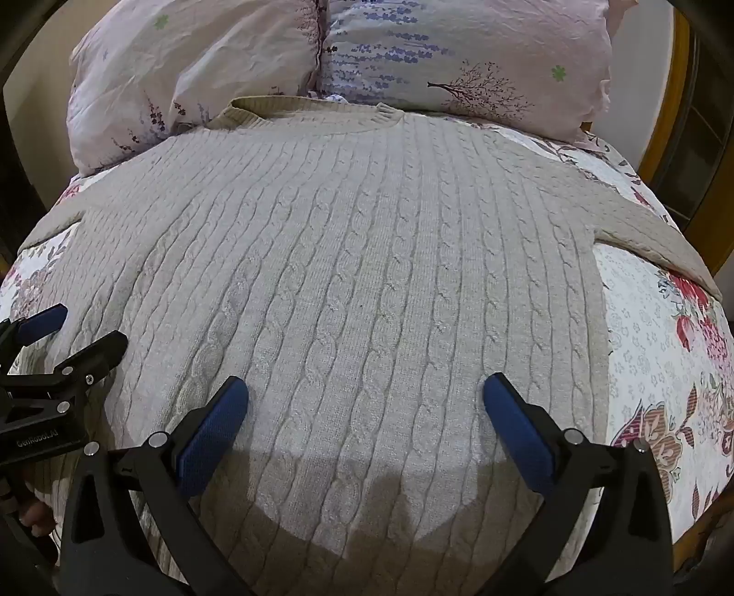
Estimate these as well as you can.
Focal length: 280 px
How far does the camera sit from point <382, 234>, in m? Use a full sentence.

The camera is separated from point <382, 234> by 0.141 m.

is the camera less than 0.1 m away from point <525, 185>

No

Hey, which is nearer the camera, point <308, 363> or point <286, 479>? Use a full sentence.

Point <308, 363> and point <286, 479> differ in depth, and the closer of them is point <286, 479>.

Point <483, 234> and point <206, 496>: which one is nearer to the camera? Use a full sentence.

Between point <483, 234> and point <206, 496>, the one closer to the camera is point <206, 496>.

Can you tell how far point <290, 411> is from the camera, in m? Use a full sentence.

From the look of it, point <290, 411> is 0.094 m from the camera.

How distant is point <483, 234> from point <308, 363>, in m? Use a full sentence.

The segment joining point <308, 363> and point <483, 234> has a length of 0.112 m.

